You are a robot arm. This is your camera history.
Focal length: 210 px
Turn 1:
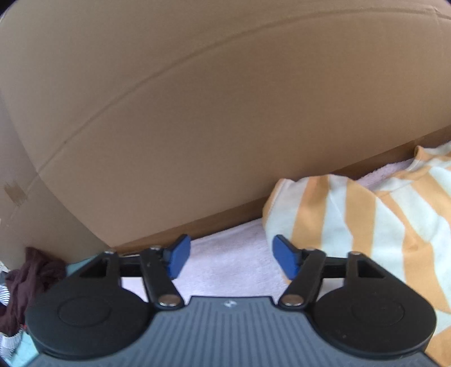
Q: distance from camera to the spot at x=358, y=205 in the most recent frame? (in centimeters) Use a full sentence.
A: The camera sees the spot at x=358, y=205 in the most recent frame at a depth of 13.9 cm.
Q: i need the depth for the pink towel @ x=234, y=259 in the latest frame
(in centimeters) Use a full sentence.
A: The camera sees the pink towel @ x=234, y=259 in the latest frame at a depth of 17.2 cm.
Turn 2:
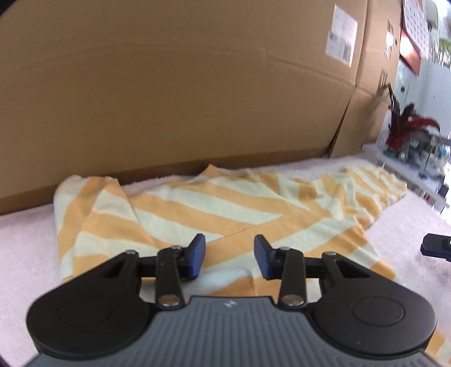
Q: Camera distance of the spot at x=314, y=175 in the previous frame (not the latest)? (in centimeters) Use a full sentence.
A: Seen from the camera, the spot at x=314, y=175 in the previous frame (not the latest) lies at a depth of 17.7 cm.
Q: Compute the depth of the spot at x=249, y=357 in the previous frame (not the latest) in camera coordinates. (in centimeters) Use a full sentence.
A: Measured from the camera, the spot at x=249, y=357 in the previous frame (not the latest) is 3.7 cm away.
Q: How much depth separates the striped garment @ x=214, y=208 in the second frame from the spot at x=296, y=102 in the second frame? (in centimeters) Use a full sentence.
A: Seen from the camera, the spot at x=296, y=102 in the second frame lies further off than the striped garment @ x=214, y=208 in the second frame by about 6.5 cm.
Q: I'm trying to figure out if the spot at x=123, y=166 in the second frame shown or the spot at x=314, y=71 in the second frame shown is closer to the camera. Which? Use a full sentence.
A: Comparing how far the spot at x=123, y=166 in the second frame shown and the spot at x=314, y=71 in the second frame shown are from the camera, the nearer is the spot at x=123, y=166 in the second frame shown.
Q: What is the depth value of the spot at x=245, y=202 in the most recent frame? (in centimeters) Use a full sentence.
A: The camera sees the spot at x=245, y=202 in the most recent frame at a depth of 21.7 cm.
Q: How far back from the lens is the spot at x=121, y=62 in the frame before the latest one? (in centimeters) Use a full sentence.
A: The spot at x=121, y=62 in the frame before the latest one lies at roughly 11.2 cm from the camera.
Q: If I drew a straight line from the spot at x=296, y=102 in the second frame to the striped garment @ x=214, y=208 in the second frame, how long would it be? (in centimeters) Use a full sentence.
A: The distance separating the spot at x=296, y=102 in the second frame and the striped garment @ x=214, y=208 in the second frame is roughly 18.7 cm.
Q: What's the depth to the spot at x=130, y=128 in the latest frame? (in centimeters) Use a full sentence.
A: Looking through the camera, the spot at x=130, y=128 in the latest frame is about 18.6 cm away.
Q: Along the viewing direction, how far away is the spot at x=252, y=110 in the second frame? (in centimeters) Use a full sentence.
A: The depth at the spot at x=252, y=110 in the second frame is 24.5 cm.
